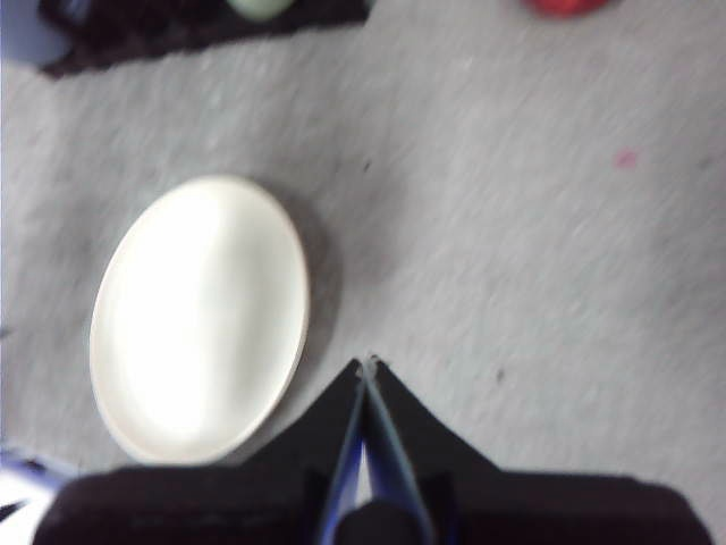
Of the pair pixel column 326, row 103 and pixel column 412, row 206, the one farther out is pixel column 326, row 103.
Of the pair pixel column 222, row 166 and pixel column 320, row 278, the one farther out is pixel column 222, row 166.
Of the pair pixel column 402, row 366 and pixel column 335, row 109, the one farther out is pixel column 335, row 109.
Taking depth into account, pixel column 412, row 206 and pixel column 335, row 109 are 104 millimetres apart.
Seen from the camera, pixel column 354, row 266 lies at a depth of 343 millimetres.
